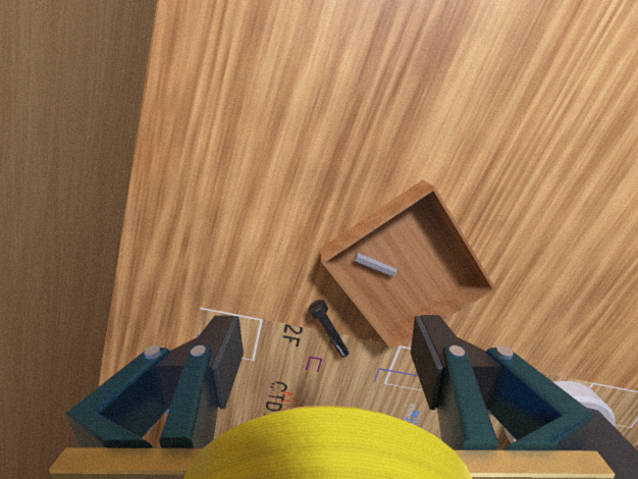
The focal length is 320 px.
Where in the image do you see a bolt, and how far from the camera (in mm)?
[320, 313], 244 mm

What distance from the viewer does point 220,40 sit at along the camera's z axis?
0.192m

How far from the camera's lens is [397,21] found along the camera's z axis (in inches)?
7.48

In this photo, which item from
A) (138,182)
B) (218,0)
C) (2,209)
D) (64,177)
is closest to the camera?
(218,0)

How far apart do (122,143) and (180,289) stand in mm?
482

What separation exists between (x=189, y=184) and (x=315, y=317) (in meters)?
0.134

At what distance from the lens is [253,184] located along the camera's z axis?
22.3cm

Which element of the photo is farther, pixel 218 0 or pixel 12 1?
pixel 12 1

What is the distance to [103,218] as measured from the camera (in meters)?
0.614

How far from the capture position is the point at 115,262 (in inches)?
28.45

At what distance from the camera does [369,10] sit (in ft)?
0.616

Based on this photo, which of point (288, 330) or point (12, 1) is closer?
point (288, 330)

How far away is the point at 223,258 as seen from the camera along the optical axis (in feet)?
0.797

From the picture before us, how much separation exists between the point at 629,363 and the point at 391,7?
0.355 m

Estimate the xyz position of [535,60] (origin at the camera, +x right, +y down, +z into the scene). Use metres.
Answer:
(0.135, -0.112, 0.198)

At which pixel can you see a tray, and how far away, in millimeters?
(416, 260), 242 millimeters

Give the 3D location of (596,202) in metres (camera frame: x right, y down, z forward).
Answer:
(0.202, -0.027, 0.231)

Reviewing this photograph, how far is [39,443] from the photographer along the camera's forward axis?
25.75 inches

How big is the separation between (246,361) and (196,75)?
0.223 m
